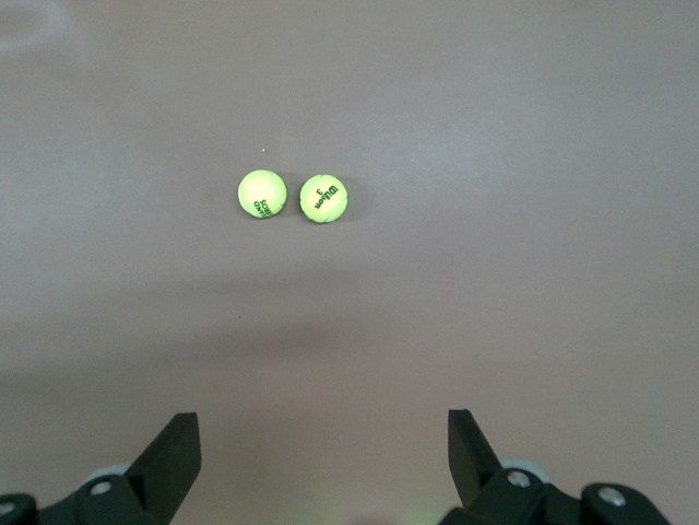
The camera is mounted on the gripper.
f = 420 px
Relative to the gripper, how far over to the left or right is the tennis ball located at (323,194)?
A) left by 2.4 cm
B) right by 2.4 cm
A
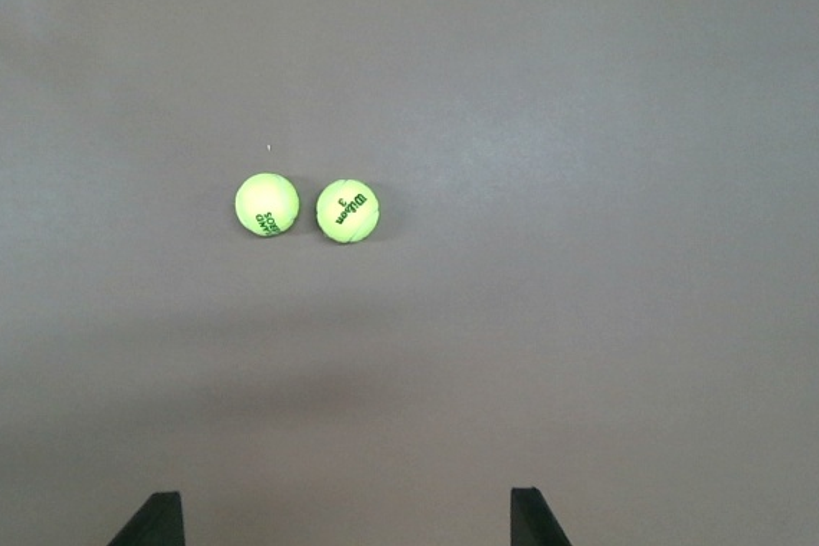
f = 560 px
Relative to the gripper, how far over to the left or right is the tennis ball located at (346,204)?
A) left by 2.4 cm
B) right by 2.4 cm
A
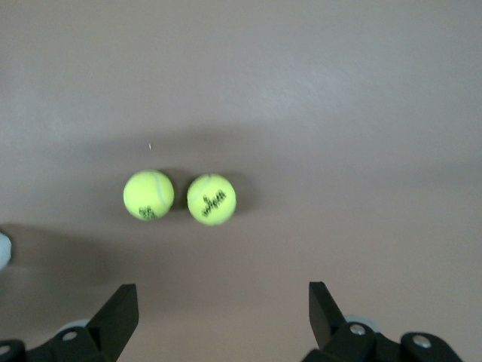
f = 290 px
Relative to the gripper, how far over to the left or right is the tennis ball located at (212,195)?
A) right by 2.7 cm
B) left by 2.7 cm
B
